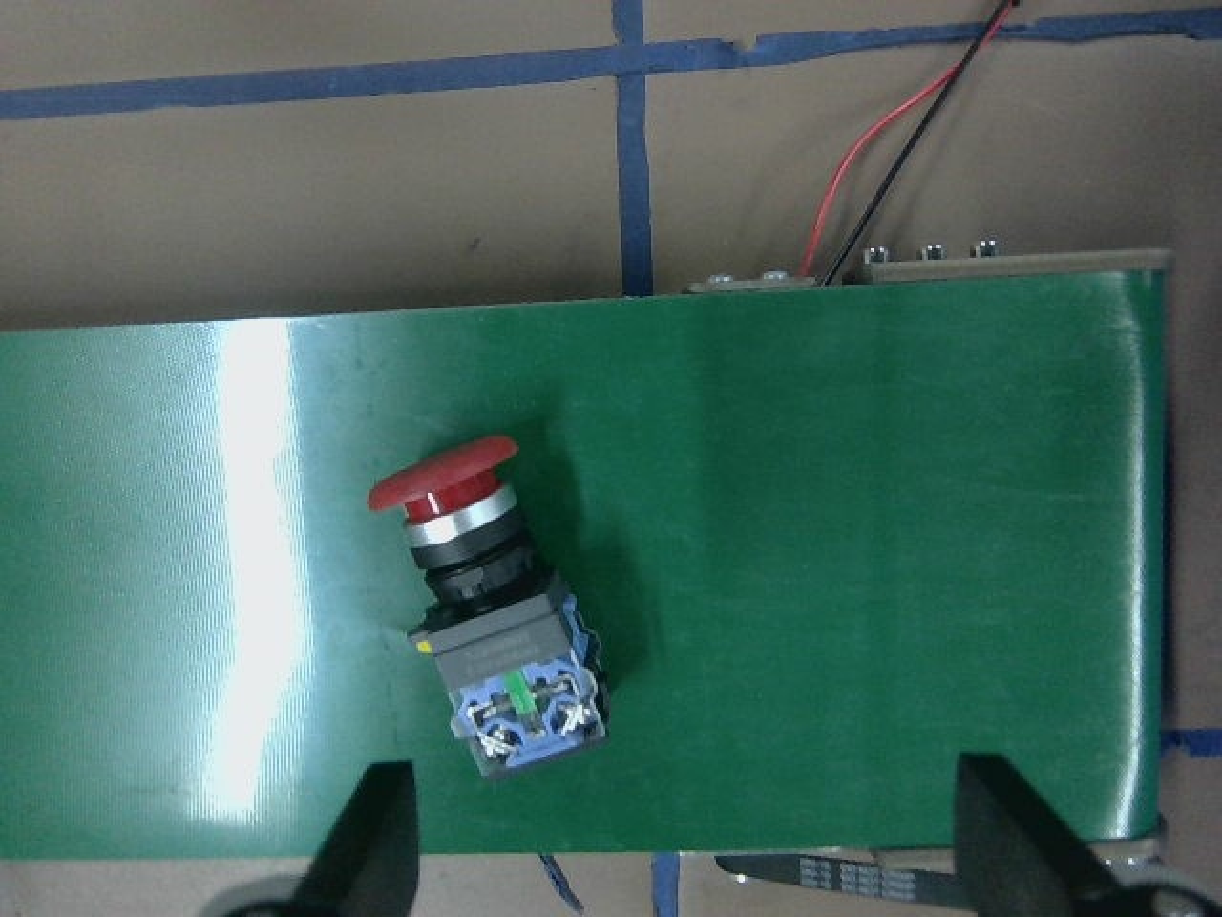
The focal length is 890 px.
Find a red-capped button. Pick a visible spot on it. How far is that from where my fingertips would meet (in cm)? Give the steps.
Where the fingertips would meet: pixel (680, 780), depth: about 16.0 cm
Red-capped button: pixel (455, 478), depth: about 21.9 cm
Ahead = object depth - fingertip depth = 21.9 - 16.0 = 5.9 cm
Right of the fingertips: about -5.1 cm
Down from the fingertips: about -5.4 cm
Total distance = sqrt(ahead^2 + right^2 + down^2) = sqrt(5.9^2 + (-5.1)^2 + (-5.4)^2) = 9.5 cm
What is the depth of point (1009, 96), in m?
0.285
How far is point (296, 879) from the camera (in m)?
0.330
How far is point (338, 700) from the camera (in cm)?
24.5
